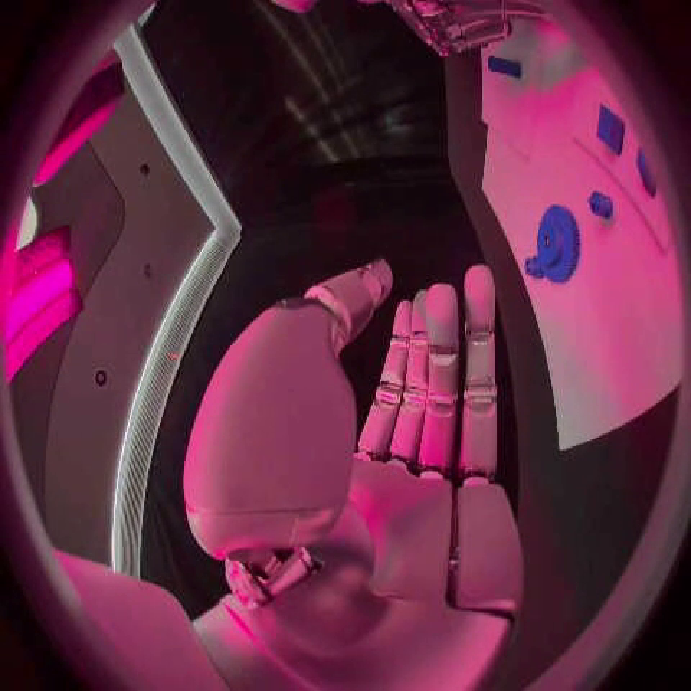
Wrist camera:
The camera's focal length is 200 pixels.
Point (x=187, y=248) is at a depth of 108.2 centimetres.
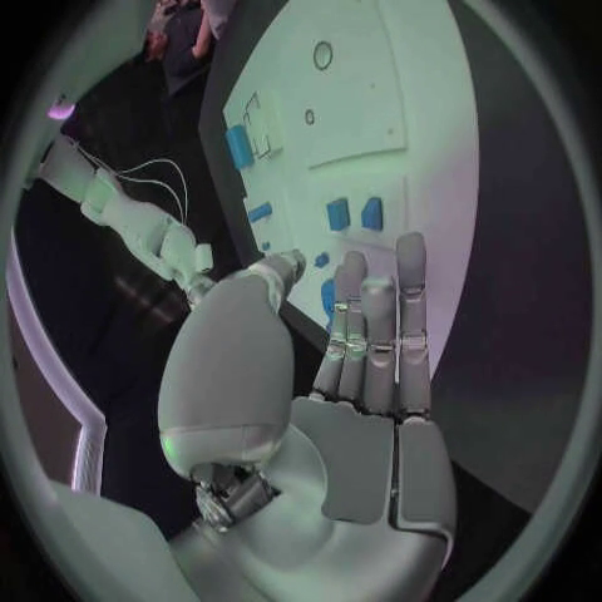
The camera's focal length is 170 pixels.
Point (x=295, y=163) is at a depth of 18.3 centimetres.
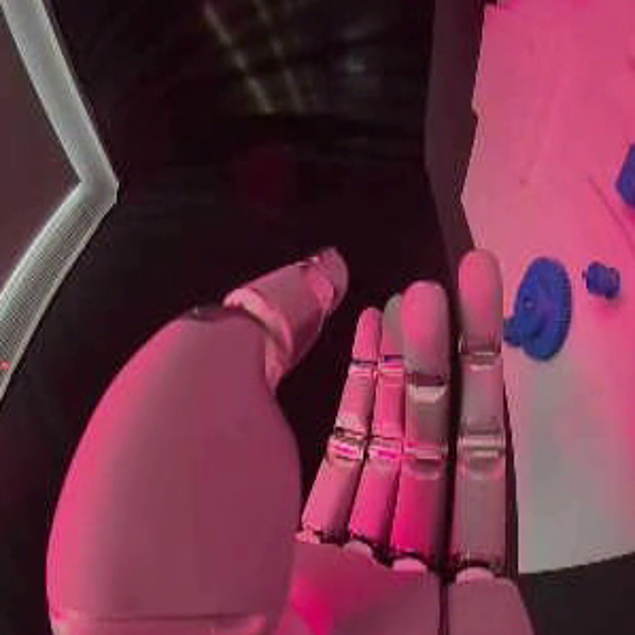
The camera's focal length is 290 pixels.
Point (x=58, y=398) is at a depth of 79.3 centimetres.
